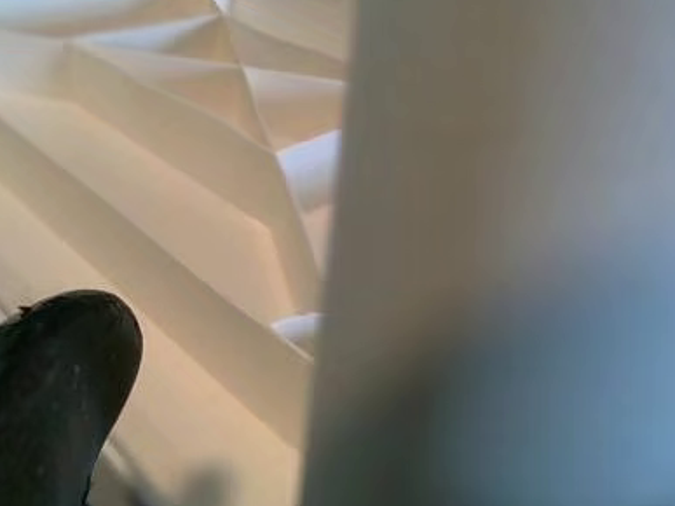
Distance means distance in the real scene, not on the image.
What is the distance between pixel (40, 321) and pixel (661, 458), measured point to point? The distance is about 6.4 cm.
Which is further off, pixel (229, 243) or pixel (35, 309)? I think pixel (229, 243).
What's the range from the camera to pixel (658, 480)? That's 6.2 cm.
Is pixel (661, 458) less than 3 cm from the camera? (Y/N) N
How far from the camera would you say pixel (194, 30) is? 41.0 cm from the camera.
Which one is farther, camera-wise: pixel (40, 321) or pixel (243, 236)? Pixel (243, 236) is further away.
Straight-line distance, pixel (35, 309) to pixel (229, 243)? 14.2 cm
